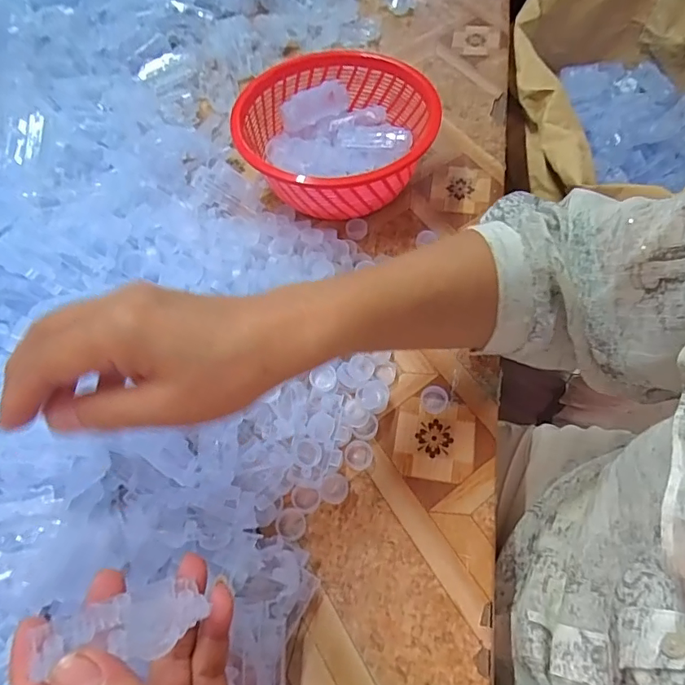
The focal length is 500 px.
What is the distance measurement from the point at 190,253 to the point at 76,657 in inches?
11.37

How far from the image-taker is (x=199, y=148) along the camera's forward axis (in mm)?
495

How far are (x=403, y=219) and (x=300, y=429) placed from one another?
0.23m

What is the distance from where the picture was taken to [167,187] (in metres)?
0.46

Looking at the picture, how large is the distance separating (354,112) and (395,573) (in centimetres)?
41.8

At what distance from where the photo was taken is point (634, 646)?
22.5cm

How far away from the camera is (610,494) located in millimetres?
303

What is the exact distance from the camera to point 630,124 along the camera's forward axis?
697 mm

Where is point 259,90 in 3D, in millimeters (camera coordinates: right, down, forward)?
(-80, -242, 479)

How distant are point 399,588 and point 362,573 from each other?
0.03m

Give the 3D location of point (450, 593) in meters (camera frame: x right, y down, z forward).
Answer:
(0.069, 0.159, 0.316)

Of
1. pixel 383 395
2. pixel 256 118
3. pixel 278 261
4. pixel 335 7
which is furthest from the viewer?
pixel 335 7

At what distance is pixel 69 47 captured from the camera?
54.9 centimetres

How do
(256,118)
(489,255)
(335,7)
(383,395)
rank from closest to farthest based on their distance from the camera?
(489,255) → (383,395) → (256,118) → (335,7)

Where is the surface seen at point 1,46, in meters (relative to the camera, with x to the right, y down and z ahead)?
(-0.363, -0.314, 0.534)

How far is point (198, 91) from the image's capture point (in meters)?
0.58

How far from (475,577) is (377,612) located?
0.07m

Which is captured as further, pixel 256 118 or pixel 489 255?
pixel 256 118

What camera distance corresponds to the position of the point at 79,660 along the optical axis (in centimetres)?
18.3

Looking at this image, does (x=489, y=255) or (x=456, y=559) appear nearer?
(x=489, y=255)

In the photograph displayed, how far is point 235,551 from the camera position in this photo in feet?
0.97

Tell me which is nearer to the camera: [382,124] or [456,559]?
[456,559]

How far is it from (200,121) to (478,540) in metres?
0.51
